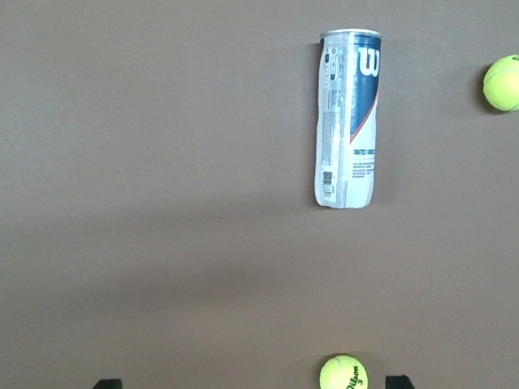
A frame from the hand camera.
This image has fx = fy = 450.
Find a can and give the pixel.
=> [349, 119]
